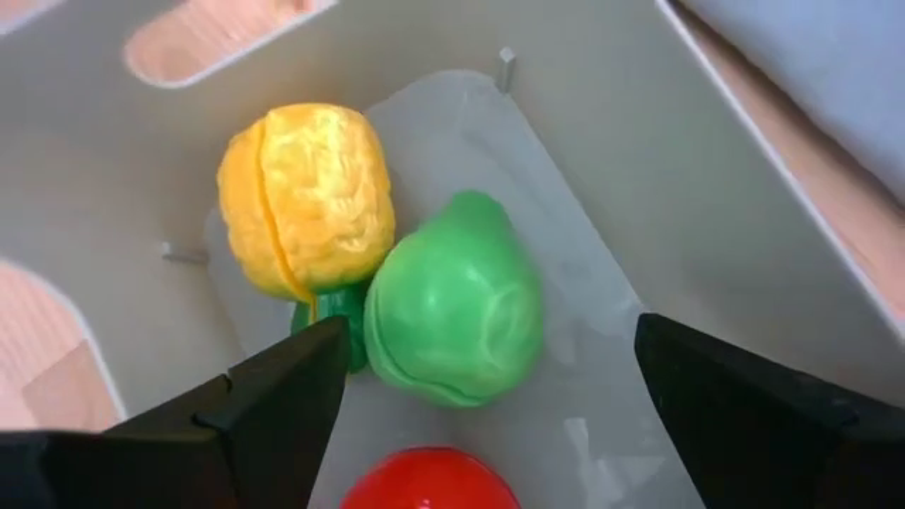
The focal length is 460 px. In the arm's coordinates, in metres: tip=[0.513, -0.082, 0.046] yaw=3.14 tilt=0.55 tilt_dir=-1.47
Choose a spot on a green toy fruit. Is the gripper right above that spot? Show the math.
Green toy fruit: at (454, 308)
Going straight down, the gripper lands at: (498, 338)
Error right in the picture ≈ -0.009 m
Error up in the picture ≈ 0.006 m
Picture right, in the arm's axes = (cos(yaw), sin(yaw)) = (cos(3.14), sin(3.14)) = (-1.000, 0.002)
Picture up, in the arm's axes = (-sin(yaw), cos(yaw)) = (-0.002, -1.000)
Move = error right × picture right + error up × picture up = -0.009 × (-1.000, 0.002) + 0.006 × (-0.002, -1.000) = (0.009, -0.006) m
Target = tip + move = (0.513, -0.082) + (0.009, -0.006) = (0.522, -0.088) m
Distance to move = √(0.009² + (-0.006)²) = 0.011 m
Lined up (within 0.02 m)? 0.011 < 0.02, so yes
